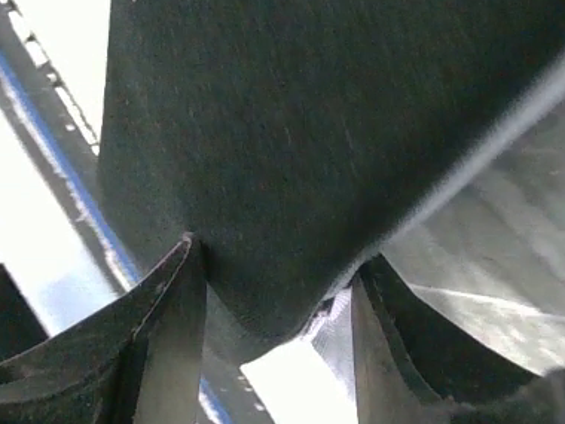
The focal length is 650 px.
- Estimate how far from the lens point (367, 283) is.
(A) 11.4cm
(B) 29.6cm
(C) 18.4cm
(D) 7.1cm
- A
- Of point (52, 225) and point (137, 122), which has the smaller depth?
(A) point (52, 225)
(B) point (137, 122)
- B
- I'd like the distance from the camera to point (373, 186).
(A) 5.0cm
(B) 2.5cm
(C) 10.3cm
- C
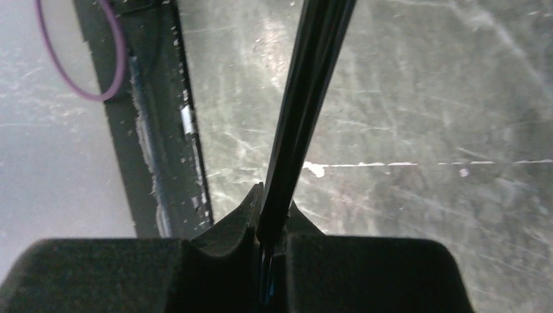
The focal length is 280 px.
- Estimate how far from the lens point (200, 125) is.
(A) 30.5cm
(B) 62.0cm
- A
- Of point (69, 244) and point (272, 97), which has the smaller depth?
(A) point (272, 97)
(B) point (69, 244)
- B
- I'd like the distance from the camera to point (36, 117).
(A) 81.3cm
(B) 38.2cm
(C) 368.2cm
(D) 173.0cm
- B
